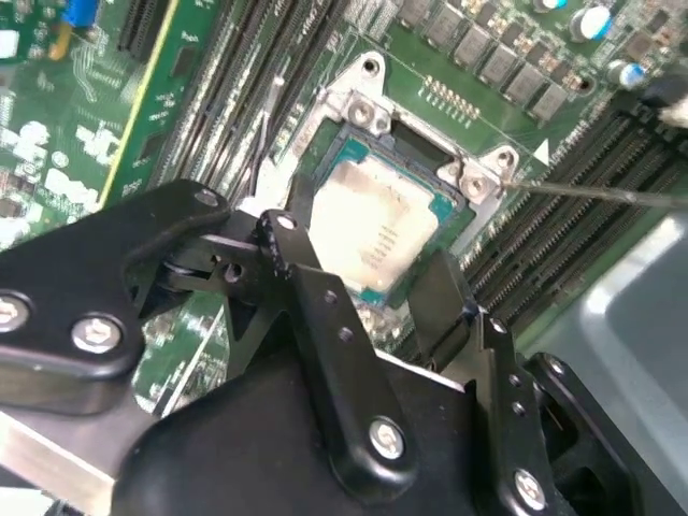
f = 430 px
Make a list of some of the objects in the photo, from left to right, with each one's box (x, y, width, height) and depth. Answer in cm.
1. green motherboard: [0, 0, 685, 414]; 14.8 cm
2. green circuit board: [0, 0, 684, 412]; 15.3 cm

